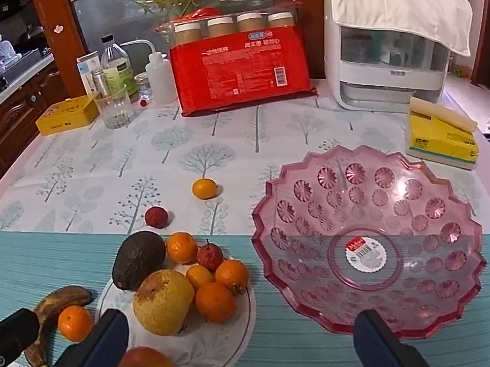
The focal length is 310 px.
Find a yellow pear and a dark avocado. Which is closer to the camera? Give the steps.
Yellow pear: pixel (164, 302), depth: about 29.4 cm
Dark avocado: pixel (138, 260), depth: about 35.2 cm
Compare the depths: 29.4 < 35.2
Closer to the camera: yellow pear
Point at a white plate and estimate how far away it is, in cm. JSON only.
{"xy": [220, 349], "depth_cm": 31.7}
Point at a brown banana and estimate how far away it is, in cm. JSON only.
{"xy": [52, 313], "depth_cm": 33.9}
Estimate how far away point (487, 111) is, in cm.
188.4
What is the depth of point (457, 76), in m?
2.341
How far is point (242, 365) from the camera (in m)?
0.303
